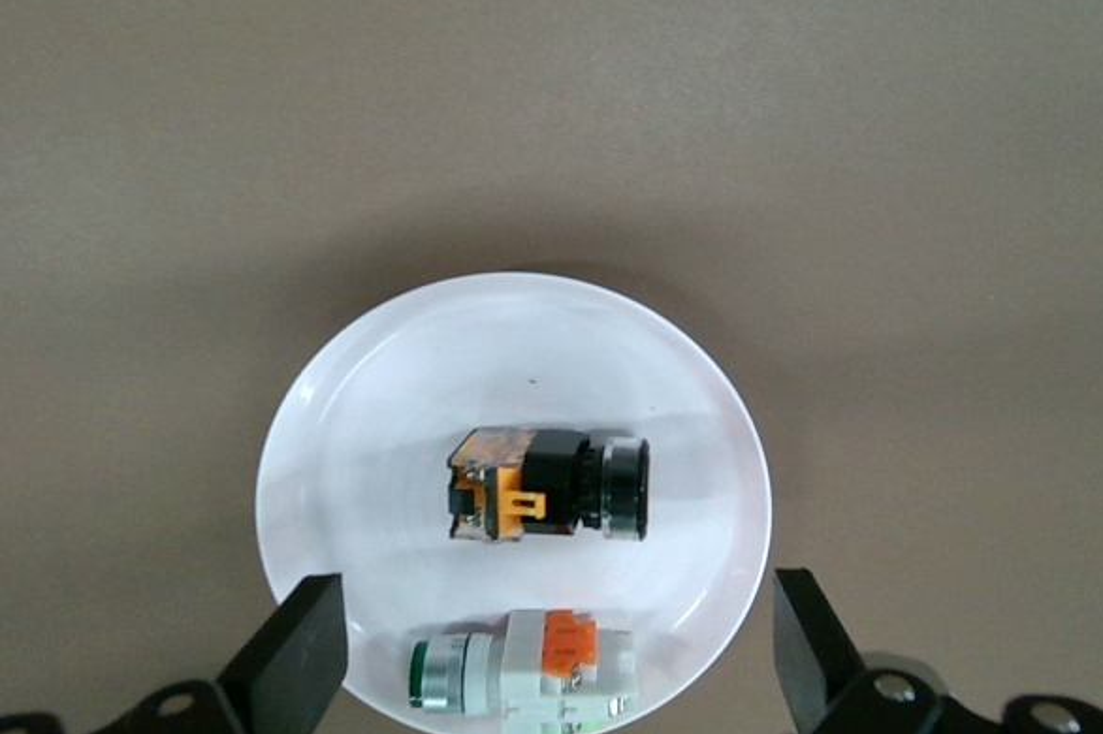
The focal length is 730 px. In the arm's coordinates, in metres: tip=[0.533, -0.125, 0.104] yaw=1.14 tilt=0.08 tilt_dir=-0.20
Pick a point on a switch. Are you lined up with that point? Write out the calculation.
Switch: at (546, 486)
Going straight down, the gripper lands at: (567, 448)
Error right in the picture ≈ -0.007 m
Error up in the picture ≈ -0.010 m
Picture right, in the arm's axes = (cos(yaw), sin(yaw)) = (cos(1.14), sin(1.14)) = (0.418, 0.909)
Picture up, in the arm's axes = (-sin(yaw), cos(yaw)) = (-0.909, 0.418)
Move = error right × picture right + error up × picture up = -0.007 × (0.418, 0.909) + (-0.010) × (-0.909, 0.418) = (0.006, -0.011) m
Goal = tip + move = (0.533, -0.125) + (0.006, -0.011) = (0.539, -0.136) m
Length of the move = √(0.006² + (-0.011)²) = 0.013 m
Lined up (within 0.02 m)? 0.013 < 0.02, so yes
